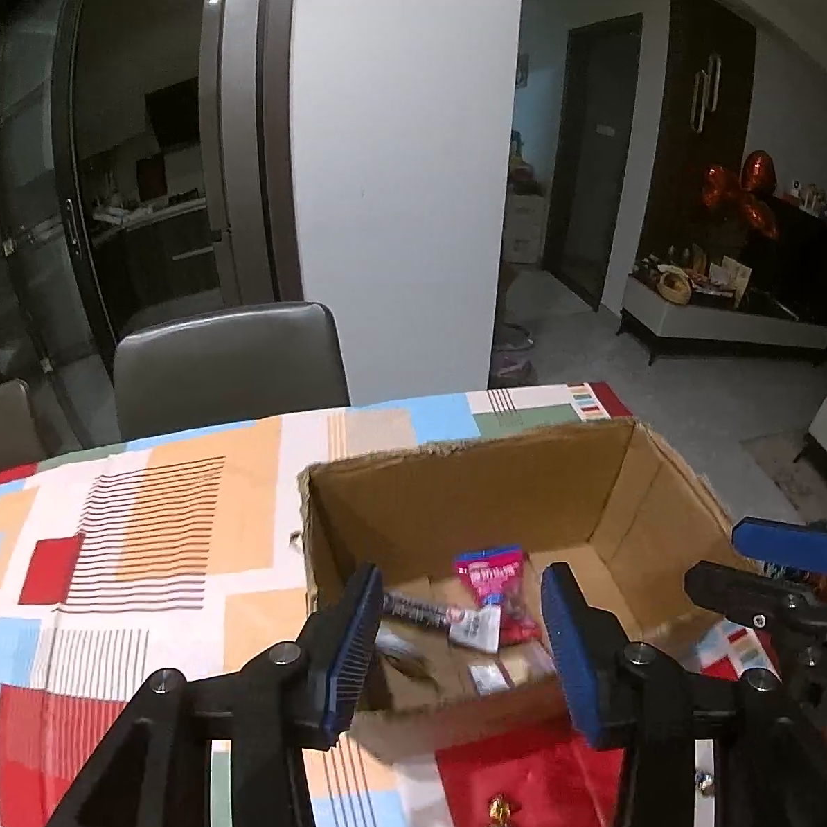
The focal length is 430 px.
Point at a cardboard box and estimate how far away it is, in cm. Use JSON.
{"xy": [603, 499], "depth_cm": 34.3}
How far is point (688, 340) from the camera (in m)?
2.27
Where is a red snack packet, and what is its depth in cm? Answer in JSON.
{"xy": [492, 574], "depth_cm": 32.5}
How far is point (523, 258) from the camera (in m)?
3.26
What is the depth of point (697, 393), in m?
2.02
